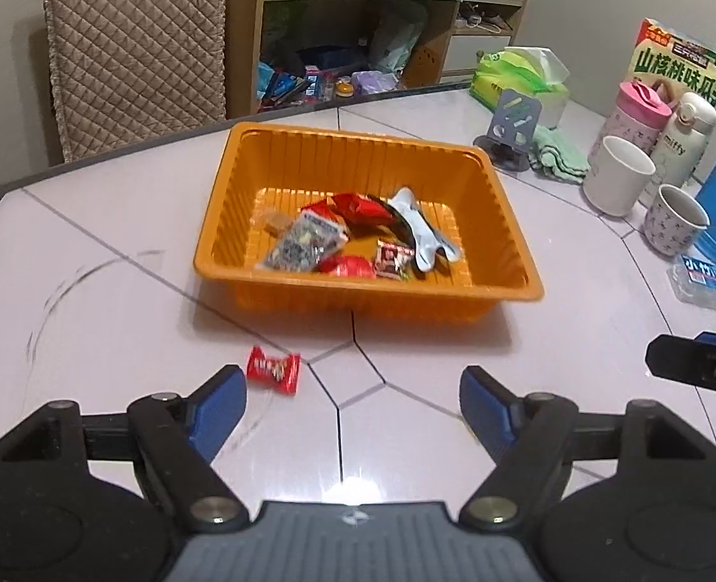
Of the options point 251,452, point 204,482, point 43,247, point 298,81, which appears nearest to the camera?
point 204,482

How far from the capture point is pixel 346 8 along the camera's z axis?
134.9cm

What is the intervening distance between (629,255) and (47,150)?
1.482m

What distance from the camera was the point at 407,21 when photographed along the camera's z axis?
1241 mm

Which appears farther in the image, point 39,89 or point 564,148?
point 39,89

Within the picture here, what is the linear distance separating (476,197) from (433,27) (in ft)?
3.237

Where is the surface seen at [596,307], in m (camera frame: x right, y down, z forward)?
(0.258, 0.021, 0.466)

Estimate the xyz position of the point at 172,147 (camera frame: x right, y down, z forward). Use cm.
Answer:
(-22.7, -17.3, 52.7)

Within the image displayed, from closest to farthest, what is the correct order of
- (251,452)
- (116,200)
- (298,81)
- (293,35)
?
(251,452), (116,200), (298,81), (293,35)

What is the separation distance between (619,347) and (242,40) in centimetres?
99.4

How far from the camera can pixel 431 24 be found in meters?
1.211

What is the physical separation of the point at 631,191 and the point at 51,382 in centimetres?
67.5

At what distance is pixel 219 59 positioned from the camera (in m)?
1.027

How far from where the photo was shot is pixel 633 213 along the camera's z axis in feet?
1.986

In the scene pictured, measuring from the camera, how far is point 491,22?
129.1 centimetres

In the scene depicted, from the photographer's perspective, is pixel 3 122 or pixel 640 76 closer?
pixel 640 76

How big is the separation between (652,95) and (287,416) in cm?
64.8

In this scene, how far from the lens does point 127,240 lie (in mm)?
421

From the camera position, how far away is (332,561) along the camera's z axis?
5.3 centimetres

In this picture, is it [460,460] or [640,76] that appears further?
[640,76]

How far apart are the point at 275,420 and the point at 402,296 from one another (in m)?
0.138

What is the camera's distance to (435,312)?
40.8 centimetres

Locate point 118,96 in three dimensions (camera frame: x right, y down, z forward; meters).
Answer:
(-0.569, -0.450, 0.950)
